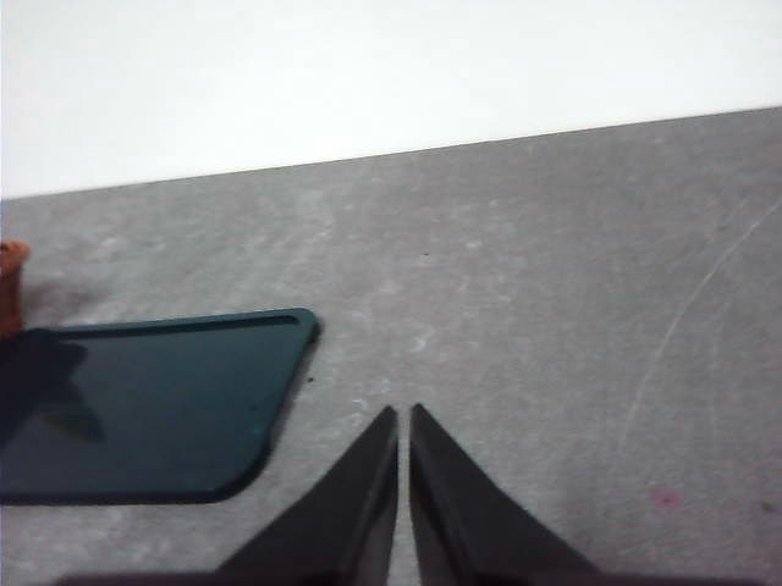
State the distance between the gripper fingertips and the flat dark tray at x=146, y=402. Give it in centimeters. Leave out the unit.
Answer: 27.9
